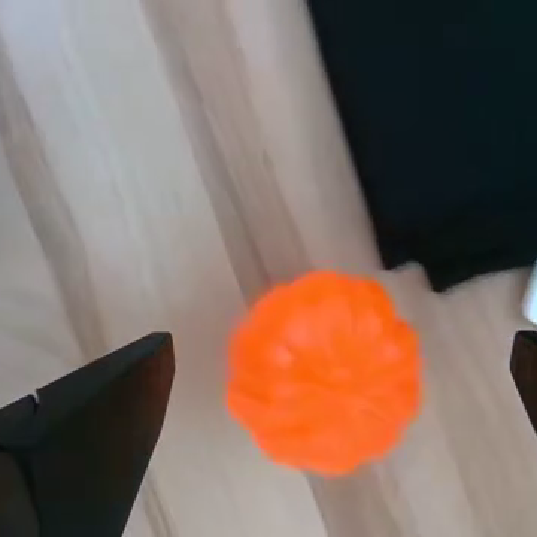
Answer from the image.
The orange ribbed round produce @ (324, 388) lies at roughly 110 millimeters from the camera.
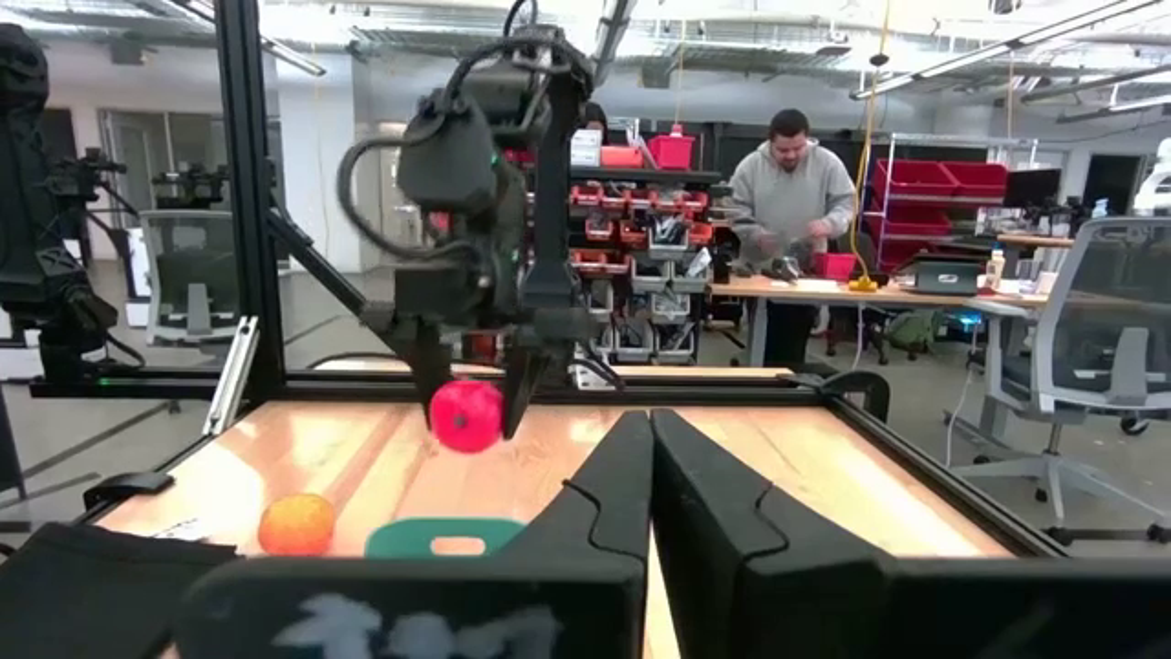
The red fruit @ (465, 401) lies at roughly 435 millimeters from the camera.
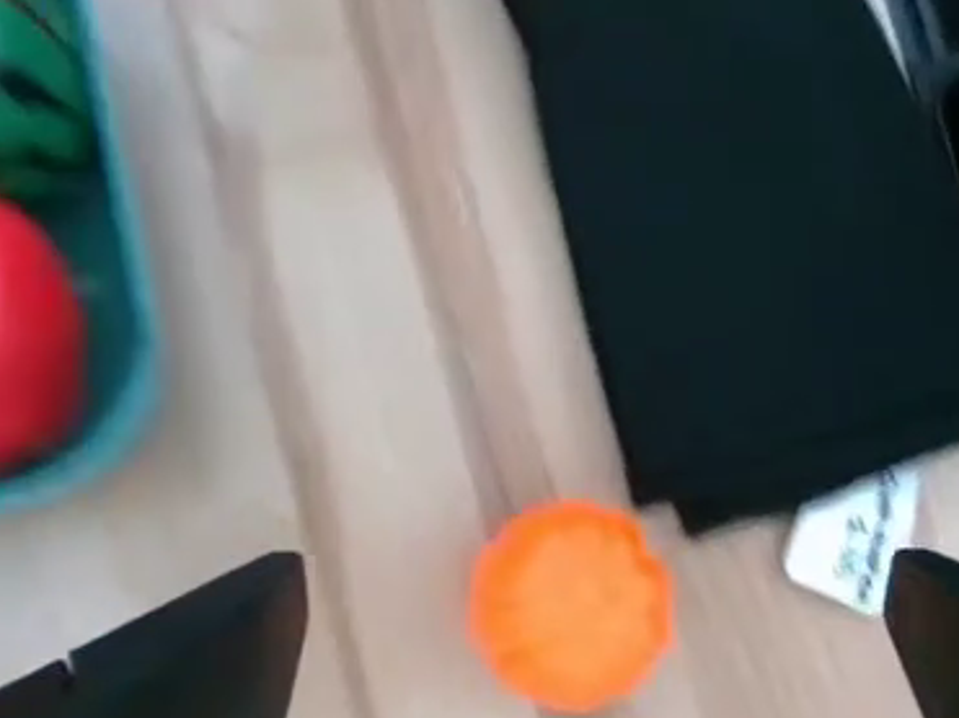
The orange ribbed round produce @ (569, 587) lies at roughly 201 millimeters from the camera.
